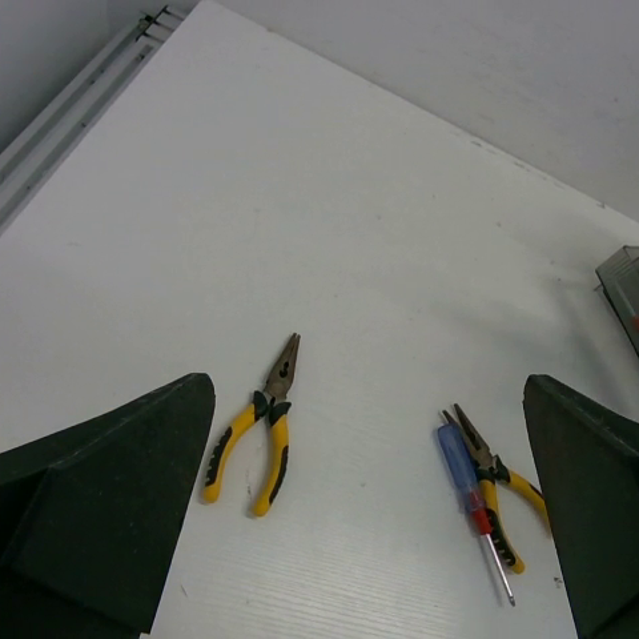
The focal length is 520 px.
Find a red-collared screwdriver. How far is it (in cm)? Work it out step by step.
Position in the image: (451, 442)
Opposite edges: (445, 424), (510, 603)
Apparent size = √((510 - 445)² + (603 - 424)²) = 190 px
Actual size ≈ 16.3 cm
Distance = focal length × actual size / apparent size = 520 × 16.3 / 190 = 44.6 cm
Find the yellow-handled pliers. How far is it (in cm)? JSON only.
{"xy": [270, 405], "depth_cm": 43.9}
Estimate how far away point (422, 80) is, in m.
0.710
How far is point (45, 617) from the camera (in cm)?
7.9
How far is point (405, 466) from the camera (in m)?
0.470
